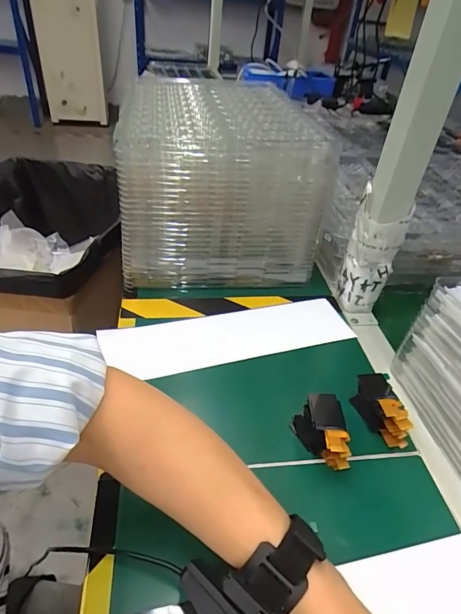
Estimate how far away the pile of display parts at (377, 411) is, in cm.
39.8
